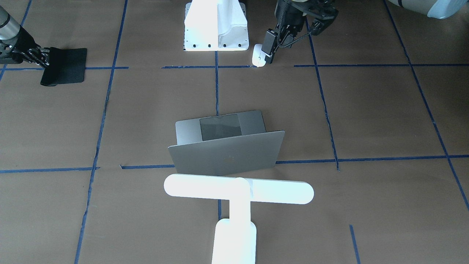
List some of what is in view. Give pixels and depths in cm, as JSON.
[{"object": "grey laptop", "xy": [235, 143], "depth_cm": 66.5}, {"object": "white desk lamp", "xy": [235, 239], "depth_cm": 42.2}]
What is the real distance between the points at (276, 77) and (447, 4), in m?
0.527
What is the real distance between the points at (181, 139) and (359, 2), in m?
1.052
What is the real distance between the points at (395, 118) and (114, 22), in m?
1.185
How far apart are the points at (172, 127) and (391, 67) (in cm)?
90.3
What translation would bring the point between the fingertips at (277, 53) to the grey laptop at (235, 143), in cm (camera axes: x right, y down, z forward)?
-11.9, 24.8, -3.5
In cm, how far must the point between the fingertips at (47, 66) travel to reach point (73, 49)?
12.0
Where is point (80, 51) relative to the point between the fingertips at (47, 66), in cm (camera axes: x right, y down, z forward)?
8.3, -7.4, 6.4
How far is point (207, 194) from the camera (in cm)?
46.2
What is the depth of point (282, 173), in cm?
83.2
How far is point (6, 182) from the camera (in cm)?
78.1
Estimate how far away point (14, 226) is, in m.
0.730
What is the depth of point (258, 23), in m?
1.103
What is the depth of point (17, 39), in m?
0.772
